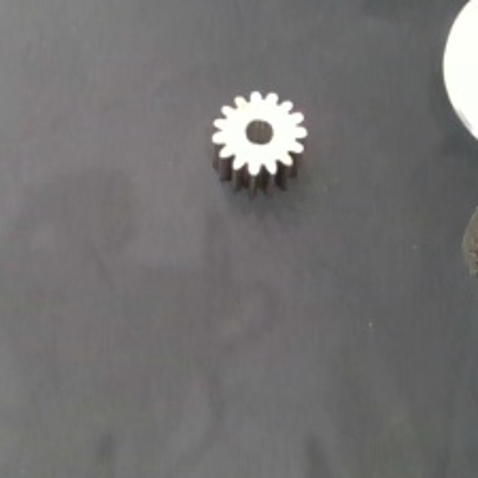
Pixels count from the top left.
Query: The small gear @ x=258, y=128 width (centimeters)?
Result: 5.0 centimetres
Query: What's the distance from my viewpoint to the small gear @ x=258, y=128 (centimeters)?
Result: 39.1 centimetres
